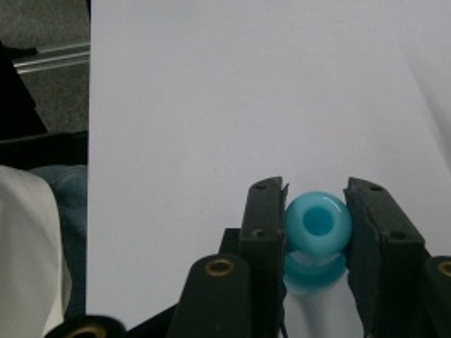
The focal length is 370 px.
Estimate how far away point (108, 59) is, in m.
0.186
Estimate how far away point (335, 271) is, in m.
0.095
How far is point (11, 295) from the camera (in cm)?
21.5
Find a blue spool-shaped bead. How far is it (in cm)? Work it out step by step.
Location: (316, 213)
Edges: (318, 193), (318, 290)
Size in pixels = 290 − 193 = 97 px
Actual size ≈ 2.5 cm
Distance from the camera = focal length × actual size ÷ size in pixels = 370 × 2.5 ÷ 97 = 9.5 cm
